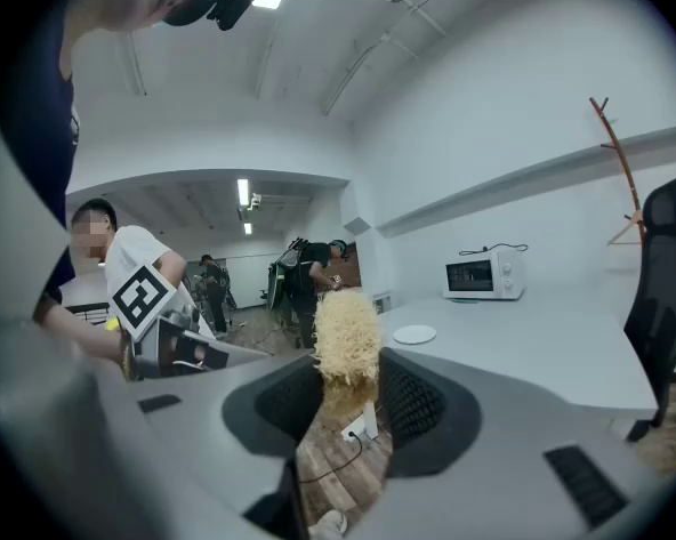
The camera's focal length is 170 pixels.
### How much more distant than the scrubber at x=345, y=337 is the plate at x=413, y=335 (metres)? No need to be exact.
0.4 m

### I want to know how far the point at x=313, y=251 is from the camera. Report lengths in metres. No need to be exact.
1.7 m

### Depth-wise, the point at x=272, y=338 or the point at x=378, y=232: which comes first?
The point at x=378, y=232

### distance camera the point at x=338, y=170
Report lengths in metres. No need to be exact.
2.0 m

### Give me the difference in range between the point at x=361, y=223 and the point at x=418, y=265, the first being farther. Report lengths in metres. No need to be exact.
0.4 m

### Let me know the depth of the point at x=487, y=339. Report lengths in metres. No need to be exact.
0.4 m

